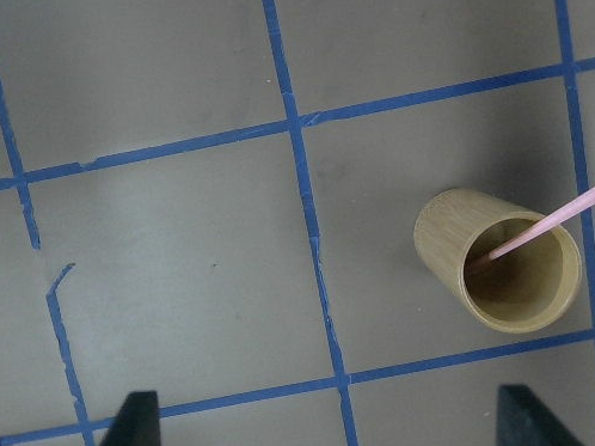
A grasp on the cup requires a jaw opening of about 8.0cm.
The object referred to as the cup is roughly 13.8cm long.
